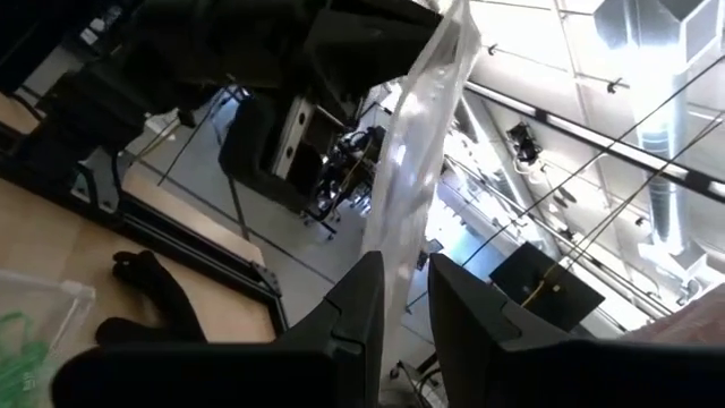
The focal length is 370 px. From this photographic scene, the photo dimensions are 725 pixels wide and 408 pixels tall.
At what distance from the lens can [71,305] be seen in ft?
1.108

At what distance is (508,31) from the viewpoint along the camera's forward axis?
353.1cm

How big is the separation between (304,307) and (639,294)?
380.8 centimetres

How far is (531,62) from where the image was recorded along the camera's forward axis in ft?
11.765

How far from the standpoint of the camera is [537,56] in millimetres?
3468

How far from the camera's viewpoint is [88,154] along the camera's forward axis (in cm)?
42.9

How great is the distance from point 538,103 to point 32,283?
4.382 meters

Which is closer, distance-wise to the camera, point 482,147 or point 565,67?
point 565,67

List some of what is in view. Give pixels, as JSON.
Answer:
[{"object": "clear bag", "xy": [421, 136]}]

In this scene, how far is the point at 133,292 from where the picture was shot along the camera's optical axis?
0.408 meters

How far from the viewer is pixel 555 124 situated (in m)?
3.222

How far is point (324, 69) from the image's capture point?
0.186 metres

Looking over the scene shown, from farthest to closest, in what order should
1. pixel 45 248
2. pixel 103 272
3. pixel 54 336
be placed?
pixel 103 272 → pixel 45 248 → pixel 54 336

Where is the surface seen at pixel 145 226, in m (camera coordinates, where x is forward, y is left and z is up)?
(0.490, 0.295, -0.027)

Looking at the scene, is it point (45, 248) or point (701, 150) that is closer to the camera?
point (45, 248)

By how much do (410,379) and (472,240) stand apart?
247.3 cm

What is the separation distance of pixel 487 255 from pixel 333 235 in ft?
6.571

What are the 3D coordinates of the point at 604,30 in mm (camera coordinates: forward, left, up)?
(2254, -1476, 1086)
